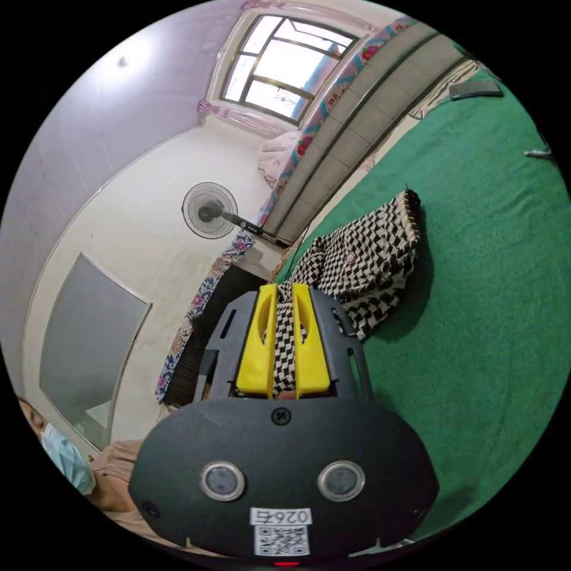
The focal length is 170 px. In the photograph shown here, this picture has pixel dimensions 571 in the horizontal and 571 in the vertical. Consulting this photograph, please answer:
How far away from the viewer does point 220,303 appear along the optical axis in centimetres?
148.7

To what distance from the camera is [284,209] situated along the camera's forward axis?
4.880 ft

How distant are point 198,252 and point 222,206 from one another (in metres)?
0.602

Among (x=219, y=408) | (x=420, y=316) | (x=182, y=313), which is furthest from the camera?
(x=182, y=313)

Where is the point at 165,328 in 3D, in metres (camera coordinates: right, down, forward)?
(-1.169, 0.380, 1.343)

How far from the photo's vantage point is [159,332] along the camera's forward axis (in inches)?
51.54

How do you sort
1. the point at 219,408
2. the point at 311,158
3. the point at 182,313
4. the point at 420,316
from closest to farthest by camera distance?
the point at 219,408
the point at 420,316
the point at 311,158
the point at 182,313

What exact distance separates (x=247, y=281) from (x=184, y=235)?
0.914 meters

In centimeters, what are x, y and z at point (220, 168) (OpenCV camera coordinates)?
(-97.6, -178.1, 198.0)

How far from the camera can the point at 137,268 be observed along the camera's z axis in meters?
1.342

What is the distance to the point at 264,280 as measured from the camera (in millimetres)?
1698

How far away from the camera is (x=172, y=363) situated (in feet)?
3.926

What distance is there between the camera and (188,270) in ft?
5.104

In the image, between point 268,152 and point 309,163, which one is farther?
point 268,152

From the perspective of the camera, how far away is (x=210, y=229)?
136.0 cm

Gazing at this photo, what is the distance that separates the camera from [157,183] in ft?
5.173

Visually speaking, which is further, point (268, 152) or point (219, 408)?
point (268, 152)

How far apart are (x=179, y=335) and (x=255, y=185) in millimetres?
2159

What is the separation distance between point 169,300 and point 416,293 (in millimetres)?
1818

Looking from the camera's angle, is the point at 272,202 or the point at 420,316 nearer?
the point at 420,316

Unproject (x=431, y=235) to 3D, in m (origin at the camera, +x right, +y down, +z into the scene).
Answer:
(0.227, -0.083, 0.193)

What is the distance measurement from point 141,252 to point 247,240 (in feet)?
4.027
